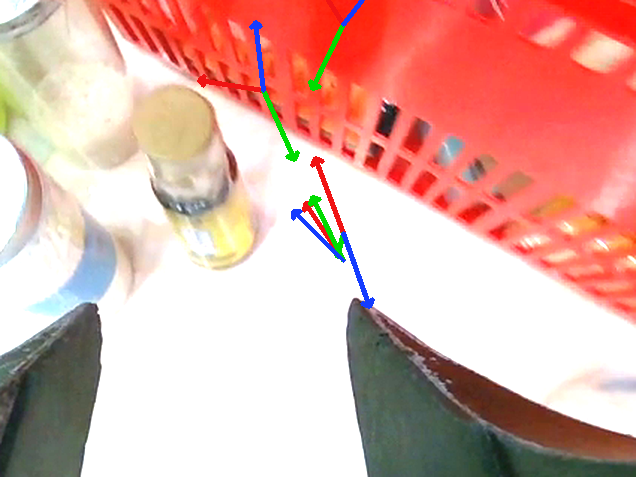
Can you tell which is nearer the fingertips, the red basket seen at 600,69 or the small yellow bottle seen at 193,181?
the small yellow bottle
